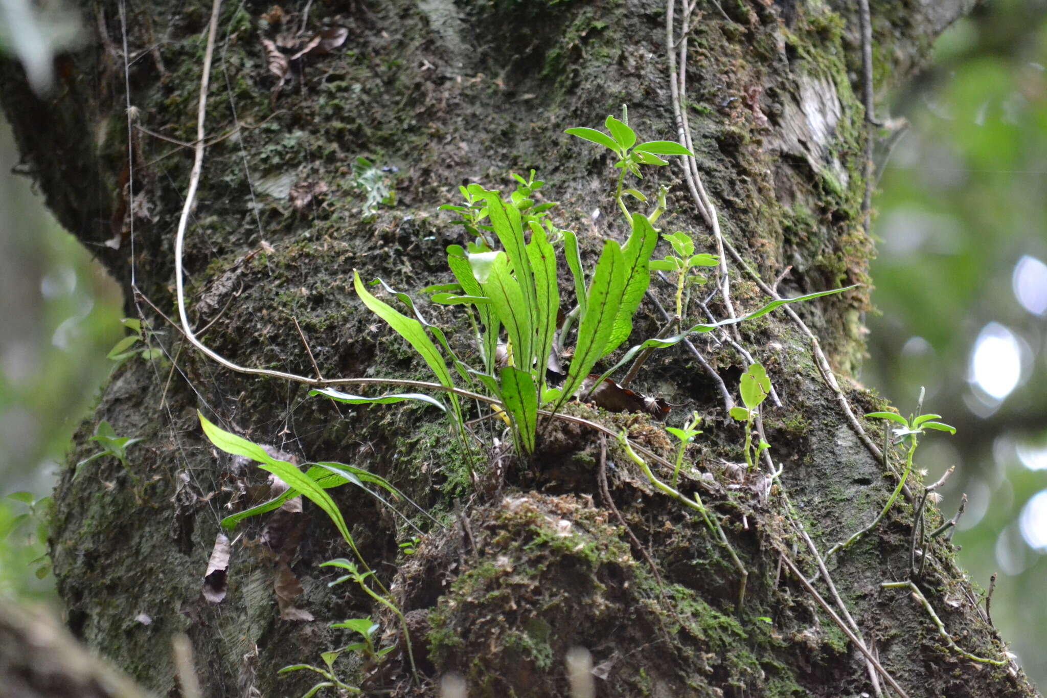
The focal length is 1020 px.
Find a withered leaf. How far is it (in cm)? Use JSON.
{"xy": [621, 398], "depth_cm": 81.6}
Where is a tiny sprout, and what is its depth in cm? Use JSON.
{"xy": [749, 412], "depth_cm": 75.7}
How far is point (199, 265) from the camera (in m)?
1.055
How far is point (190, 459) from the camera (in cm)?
97.3
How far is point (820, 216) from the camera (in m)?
1.101
